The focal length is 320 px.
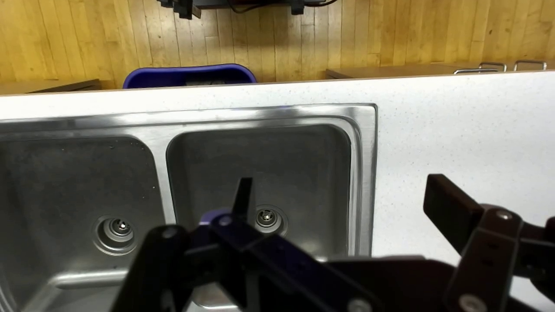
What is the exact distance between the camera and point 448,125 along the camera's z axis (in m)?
0.607

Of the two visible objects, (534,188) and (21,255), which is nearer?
(534,188)

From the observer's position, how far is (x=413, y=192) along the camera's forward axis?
25.59 inches

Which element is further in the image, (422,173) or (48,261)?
(48,261)

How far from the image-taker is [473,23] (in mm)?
1351

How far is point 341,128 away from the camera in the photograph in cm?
60.0

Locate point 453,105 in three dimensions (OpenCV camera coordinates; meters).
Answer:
(0.326, -0.088, 0.596)

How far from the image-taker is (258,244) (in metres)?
0.095

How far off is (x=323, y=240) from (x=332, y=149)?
25.0cm

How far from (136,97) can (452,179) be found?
0.630m

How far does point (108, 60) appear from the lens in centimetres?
133.9

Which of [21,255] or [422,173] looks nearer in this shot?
[422,173]

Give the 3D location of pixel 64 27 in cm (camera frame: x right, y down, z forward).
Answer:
(-87.9, -51.1, 128.9)

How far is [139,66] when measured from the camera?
135.6 centimetres

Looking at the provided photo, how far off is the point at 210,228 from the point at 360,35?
139.7cm

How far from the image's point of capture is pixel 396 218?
669 mm

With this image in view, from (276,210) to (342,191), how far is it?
19.0 cm

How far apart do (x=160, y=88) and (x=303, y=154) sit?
34.3 centimetres

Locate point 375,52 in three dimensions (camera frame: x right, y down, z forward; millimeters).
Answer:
(412, -436, 1375)

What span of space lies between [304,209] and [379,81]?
367mm

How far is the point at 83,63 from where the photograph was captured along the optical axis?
133.7 cm

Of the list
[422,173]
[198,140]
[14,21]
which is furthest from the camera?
[14,21]

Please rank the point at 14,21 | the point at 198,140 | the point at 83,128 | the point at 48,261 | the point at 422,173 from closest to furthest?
the point at 83,128
the point at 422,173
the point at 198,140
the point at 48,261
the point at 14,21
